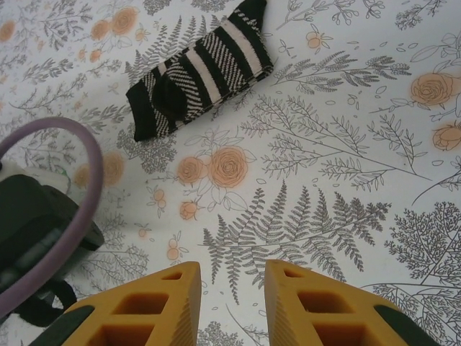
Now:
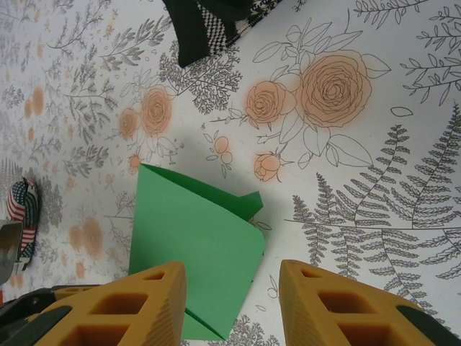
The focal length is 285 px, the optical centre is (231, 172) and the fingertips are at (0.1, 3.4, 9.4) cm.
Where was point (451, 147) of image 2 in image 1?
[282, 200]
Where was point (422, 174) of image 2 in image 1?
[270, 214]
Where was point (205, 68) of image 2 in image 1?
[152, 144]
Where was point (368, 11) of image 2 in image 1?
[246, 128]
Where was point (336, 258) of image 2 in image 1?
[227, 267]
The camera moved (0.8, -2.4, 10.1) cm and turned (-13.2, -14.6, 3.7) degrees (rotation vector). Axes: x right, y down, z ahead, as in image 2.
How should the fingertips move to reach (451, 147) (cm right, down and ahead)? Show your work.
In image 1: (282, 200)
Lens distortion: small
With the camera's turn undone = (282, 200) rotated by (13.2, 14.6, -3.7) degrees = (363, 127)
Parallax in x = 363 - 451 = -88 px
Pixels from centre = 363 - 231 = 132 px
Depth = (focal length * move right - pixels from centre * move ahead) / parallax = (285 * 0.8 - 132 * 10.1) / (-88) = (228 - 1333.2) / (-88) = -1105.2 / (-88) = 12.6 cm
Right of the camera: about 9.9 cm
Down from the camera: about -1.1 cm
Offset = (right, down, depth) - fingertips = (9.9, -1.1, 12.6) - (0.1, 3.4, 9.4) = (9.8, -4.5, 3.2) cm
Would the fingertips close on that exact spot? no
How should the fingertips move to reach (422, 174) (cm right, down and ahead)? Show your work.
In image 1: (270, 214)
Lens distortion: small
With the camera's turn undone = (270, 214) rotated by (13.2, 14.6, -3.7) degrees = (349, 143)
Parallax in x = 349 - 422 = -73 px
Pixels from centre = 349 - 231 = 118 px
Depth = (focal length * move right - pixels from centre * move ahead) / parallax = (285 * 0.8 - 118 * 10.1) / (-73) = (228 - 1191.8) / (-73) = -963.8 / (-73) = 13.2 cm
Right of the camera: about 9.0 cm
Down from the camera: about 0.1 cm
Offset = (right, down, depth) - fingertips = (9.0, 0.1, 13.2) - (0.1, 3.4, 9.4) = (8.9, -3.3, 3.8) cm
Would the fingertips close on that exact spot? no
